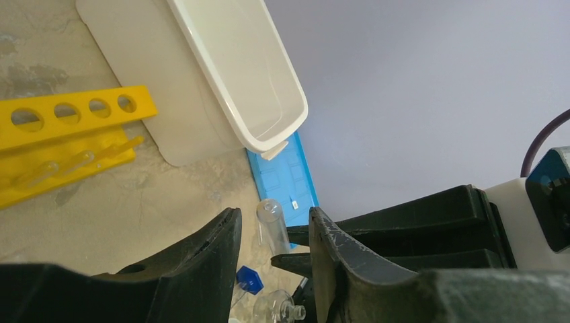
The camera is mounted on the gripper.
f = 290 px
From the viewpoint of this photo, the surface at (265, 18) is 50.1 centimetres away.
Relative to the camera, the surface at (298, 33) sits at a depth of 77.2 centimetres.
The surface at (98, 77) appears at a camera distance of 40.1 centimetres.
